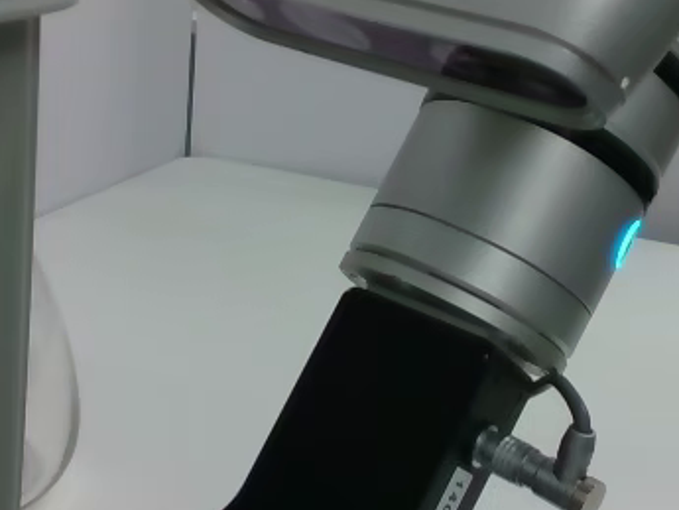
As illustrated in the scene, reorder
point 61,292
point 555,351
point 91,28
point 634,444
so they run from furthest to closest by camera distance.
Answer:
point 91,28, point 61,292, point 634,444, point 555,351

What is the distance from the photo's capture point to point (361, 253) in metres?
0.23

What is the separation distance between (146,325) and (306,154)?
0.32 m

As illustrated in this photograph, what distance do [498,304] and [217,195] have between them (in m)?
0.59

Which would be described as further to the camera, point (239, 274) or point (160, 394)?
point (239, 274)

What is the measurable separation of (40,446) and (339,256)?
0.29 meters

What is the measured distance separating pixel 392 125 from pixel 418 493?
636 mm

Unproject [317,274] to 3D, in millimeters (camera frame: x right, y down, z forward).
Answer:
(-12, 11, 665)

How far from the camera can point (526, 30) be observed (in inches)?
7.65

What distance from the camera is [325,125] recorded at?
2.798 feet

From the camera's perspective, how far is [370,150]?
2.785ft

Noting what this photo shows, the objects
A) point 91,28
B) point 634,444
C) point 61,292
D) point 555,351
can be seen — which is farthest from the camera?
point 91,28

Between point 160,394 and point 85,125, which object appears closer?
point 160,394

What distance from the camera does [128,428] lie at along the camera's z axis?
0.47 m

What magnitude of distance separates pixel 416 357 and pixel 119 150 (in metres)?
0.60

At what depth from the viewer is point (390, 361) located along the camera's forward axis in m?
0.23

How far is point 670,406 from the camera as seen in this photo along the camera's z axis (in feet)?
1.77

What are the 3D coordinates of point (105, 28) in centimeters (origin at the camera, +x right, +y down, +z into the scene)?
(-14.5, -14.0, 74.8)

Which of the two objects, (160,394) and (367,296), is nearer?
(367,296)

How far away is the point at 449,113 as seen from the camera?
231mm

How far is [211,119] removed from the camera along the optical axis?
34.51 inches

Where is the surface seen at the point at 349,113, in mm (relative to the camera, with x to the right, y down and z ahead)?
(7, -99, 845)

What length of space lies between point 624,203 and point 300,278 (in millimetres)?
433
